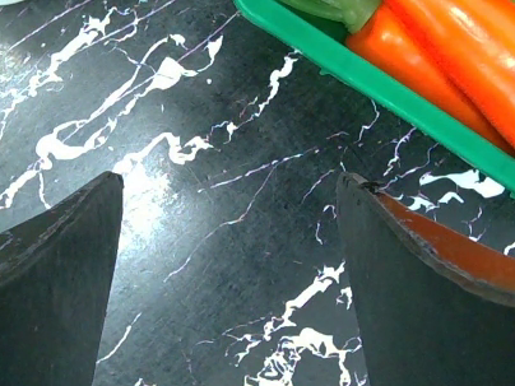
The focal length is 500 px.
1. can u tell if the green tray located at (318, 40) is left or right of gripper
right
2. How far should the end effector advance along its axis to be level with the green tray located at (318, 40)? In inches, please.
3.3
